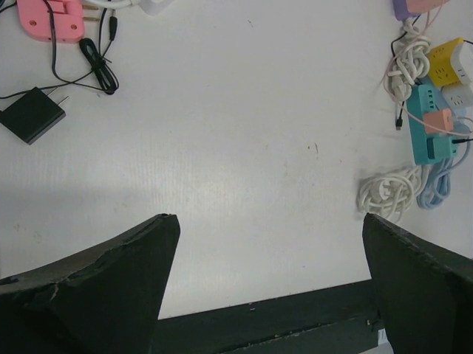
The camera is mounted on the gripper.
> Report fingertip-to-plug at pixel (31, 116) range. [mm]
Approx. 298 millimetres
